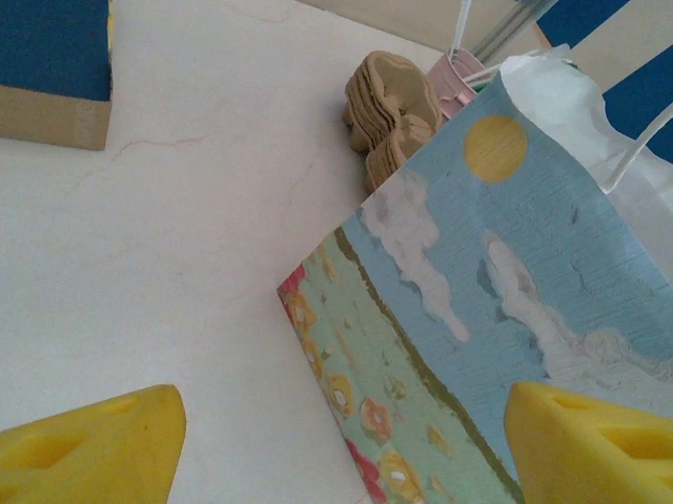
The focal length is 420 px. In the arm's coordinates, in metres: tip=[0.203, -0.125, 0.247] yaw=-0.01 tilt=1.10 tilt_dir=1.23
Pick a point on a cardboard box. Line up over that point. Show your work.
Cardboard box: pixel (55, 51)
Spot straight below the gripper: (146, 471)
Offset right in the image ≈ -0.138 m
Offset up in the image ≈ 0.275 m
Image right, in the arm's axes = (cos(yaw), sin(yaw)) = (cos(-0.01), sin(-0.01)) = (1.000, -0.010)
Image up, in the arm's axes = (-sin(yaw), cos(yaw)) = (0.010, 1.000)
Move = offset right × image right + offset up × image up = -0.138 × (1.000, -0.010) + 0.275 × (0.010, 1.000) = (-0.135, 0.276) m
Goal = tip + move = (0.203, -0.125) + (-0.135, 0.276) = (0.068, 0.151) m
Distance to move = √((-0.135)² + 0.276²) = 0.307 m
Lined up before the move (within 0.02 m)? 0.307 ≥ 0.02, so no
